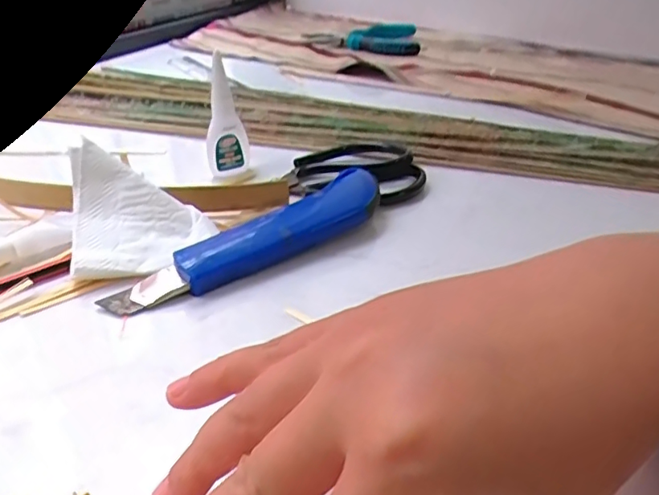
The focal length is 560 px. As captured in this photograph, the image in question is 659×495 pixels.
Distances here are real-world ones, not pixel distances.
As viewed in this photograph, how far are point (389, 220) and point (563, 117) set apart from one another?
24.8cm

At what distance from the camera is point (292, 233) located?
1.034ft

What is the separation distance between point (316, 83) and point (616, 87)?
0.311 meters

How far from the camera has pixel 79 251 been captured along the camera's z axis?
0.306 meters

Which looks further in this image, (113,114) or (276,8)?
(276,8)

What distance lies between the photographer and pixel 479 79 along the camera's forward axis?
56.1cm

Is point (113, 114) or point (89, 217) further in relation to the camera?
point (113, 114)

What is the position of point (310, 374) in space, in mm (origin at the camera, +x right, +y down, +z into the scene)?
(-5, 36, 158)

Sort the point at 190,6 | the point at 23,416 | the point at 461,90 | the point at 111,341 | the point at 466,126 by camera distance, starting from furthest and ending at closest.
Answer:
the point at 190,6 > the point at 461,90 > the point at 466,126 > the point at 111,341 > the point at 23,416

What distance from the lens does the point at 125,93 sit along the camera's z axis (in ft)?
1.689

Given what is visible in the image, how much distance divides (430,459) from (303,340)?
0.065 metres

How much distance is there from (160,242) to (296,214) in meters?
0.079

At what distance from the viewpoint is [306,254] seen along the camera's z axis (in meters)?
0.316

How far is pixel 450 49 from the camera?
0.669m

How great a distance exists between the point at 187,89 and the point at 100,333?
0.294m

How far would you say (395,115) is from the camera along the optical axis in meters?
0.448

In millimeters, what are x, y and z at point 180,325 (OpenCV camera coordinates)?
(-73, 39, 274)

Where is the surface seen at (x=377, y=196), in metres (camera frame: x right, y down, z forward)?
(0.030, -0.032, 0.351)

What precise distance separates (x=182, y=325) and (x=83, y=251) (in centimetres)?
7.8

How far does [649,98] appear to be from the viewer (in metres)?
0.555

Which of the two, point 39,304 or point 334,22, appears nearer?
point 39,304

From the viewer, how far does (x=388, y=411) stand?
0.126 m

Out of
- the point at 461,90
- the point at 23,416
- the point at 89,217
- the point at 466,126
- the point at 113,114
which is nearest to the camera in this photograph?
the point at 23,416
